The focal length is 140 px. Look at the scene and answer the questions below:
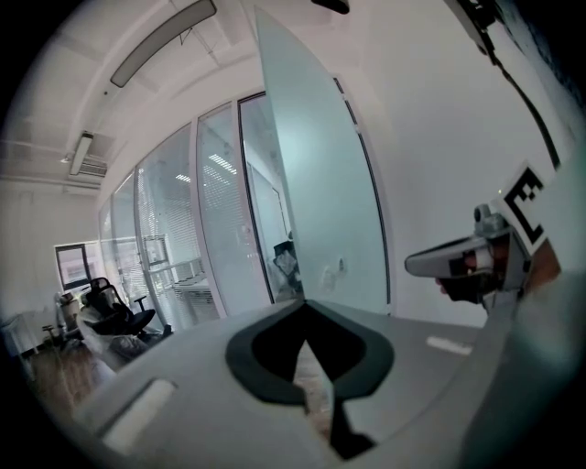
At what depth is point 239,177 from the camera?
0.872 metres

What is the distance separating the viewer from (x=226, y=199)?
894 millimetres

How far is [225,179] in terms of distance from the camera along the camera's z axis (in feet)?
2.900

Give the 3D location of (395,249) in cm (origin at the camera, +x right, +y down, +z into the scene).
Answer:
(63.9, 10.9, 79.3)

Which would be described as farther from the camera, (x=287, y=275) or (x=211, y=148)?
(x=287, y=275)

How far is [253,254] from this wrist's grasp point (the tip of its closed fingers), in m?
0.856

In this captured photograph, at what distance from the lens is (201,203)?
914 mm

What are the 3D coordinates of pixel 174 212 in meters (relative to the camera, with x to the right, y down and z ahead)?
(-1.086, -0.186, 0.979)

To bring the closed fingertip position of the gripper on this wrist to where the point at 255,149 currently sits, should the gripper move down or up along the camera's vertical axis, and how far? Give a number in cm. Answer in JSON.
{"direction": "up", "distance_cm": 64.3}

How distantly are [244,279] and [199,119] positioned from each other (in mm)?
1456

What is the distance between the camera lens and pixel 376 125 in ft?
2.411

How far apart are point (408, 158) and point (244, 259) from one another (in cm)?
131.7

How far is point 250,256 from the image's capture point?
2.978 feet

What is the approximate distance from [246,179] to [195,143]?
631mm

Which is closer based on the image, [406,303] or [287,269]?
[406,303]

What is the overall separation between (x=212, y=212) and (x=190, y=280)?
0.712 m

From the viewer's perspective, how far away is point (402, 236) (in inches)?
30.53

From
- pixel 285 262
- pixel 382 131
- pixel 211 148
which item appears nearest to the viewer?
pixel 382 131

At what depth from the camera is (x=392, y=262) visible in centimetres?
80.4

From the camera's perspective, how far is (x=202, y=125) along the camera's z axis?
87.8 centimetres

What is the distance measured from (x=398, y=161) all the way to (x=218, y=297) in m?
1.629

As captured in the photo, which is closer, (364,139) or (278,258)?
(364,139)

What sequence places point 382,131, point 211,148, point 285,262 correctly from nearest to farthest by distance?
point 382,131 < point 211,148 < point 285,262

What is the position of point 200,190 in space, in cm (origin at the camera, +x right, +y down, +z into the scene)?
(-73.6, -32.9, 90.7)

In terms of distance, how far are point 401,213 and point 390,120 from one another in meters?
0.679

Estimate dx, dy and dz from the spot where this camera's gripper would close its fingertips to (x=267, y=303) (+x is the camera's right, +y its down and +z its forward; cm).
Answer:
(-22.2, 46.0, 81.7)

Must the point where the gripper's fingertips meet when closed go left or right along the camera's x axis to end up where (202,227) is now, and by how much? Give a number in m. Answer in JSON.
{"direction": "left", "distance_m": 0.719}
